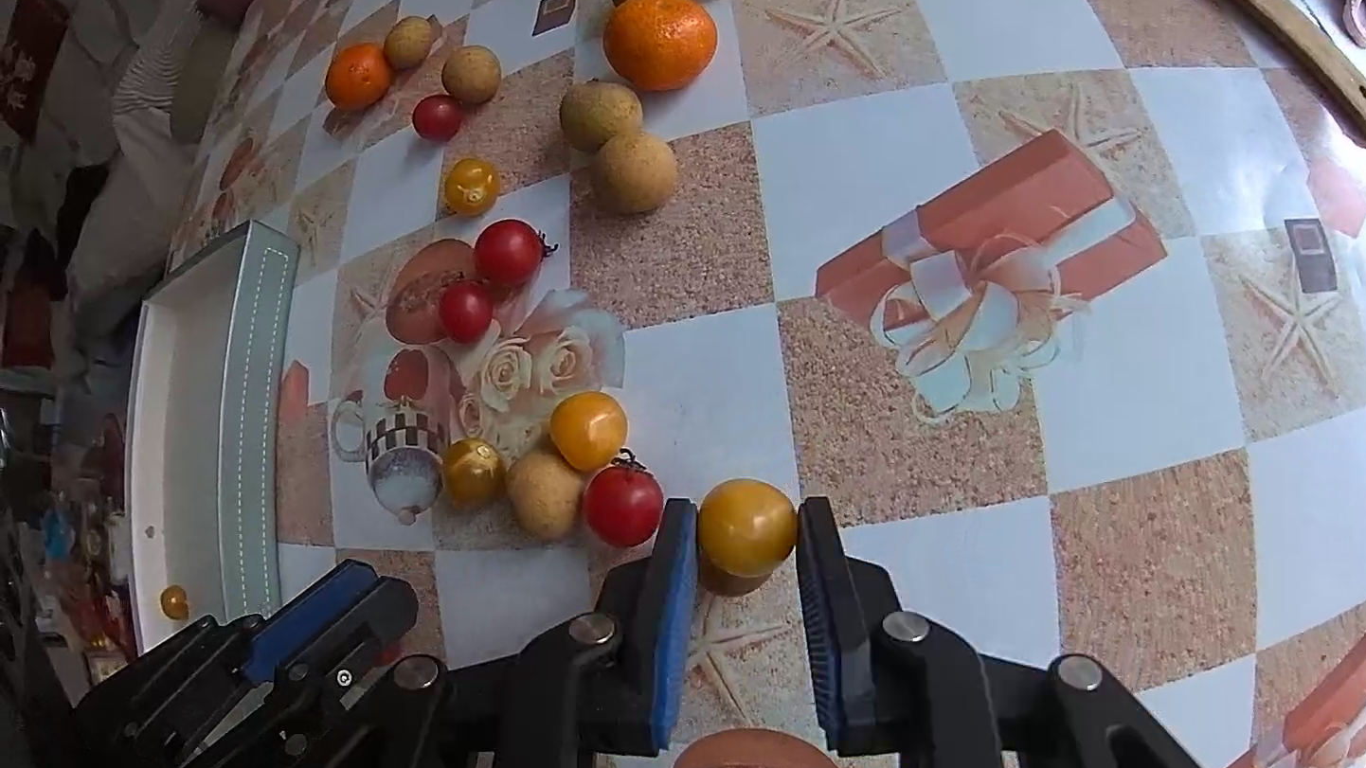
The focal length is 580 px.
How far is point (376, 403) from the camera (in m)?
0.197
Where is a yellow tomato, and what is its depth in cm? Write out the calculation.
Location: (586, 428)
Endpoints: (559, 451), (620, 406)
Size in pixels = sqrt((620 - 559)^2 + (451 - 406)^2) = 76 px
Physical size: about 2.1 cm
Depth = focal length * physical size / size in pixels = 580 * 2.1 / 76 = 16.0 cm
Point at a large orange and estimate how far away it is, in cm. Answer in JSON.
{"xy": [660, 39], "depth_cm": 16.0}
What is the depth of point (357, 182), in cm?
22.8
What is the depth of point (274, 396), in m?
0.215
